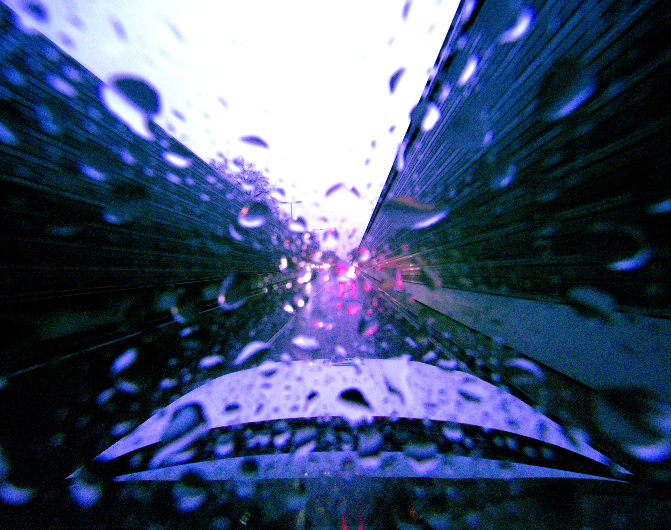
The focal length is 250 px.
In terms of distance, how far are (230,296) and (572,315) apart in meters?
11.9

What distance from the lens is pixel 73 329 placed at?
5.10m

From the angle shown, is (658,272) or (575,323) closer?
(658,272)

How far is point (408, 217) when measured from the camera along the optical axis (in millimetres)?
10116

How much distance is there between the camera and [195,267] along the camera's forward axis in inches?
382

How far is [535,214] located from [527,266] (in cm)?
72

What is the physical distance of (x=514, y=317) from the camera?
12.5 ft

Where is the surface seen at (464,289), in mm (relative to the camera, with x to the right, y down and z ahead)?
(2665, 554, 5371)

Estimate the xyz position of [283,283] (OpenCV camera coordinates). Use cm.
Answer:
(-450, 158, 1981)

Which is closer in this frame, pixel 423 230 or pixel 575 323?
pixel 575 323

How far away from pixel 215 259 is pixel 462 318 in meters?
9.94

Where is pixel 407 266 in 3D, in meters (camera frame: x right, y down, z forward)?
(2.87, 0.15, 10.80)

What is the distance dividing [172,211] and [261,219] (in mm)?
9173

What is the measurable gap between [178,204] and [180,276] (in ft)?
8.16

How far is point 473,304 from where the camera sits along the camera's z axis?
5.05 m

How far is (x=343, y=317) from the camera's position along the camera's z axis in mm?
7309

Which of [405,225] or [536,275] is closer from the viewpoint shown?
[536,275]

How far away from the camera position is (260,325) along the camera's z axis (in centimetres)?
664

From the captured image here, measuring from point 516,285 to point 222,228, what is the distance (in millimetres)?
11674

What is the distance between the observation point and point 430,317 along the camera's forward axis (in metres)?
6.56

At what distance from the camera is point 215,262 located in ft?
36.4

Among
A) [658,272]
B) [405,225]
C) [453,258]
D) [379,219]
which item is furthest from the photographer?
[379,219]

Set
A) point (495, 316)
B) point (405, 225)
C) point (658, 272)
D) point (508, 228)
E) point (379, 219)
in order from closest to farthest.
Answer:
point (658, 272) < point (508, 228) < point (495, 316) < point (405, 225) < point (379, 219)
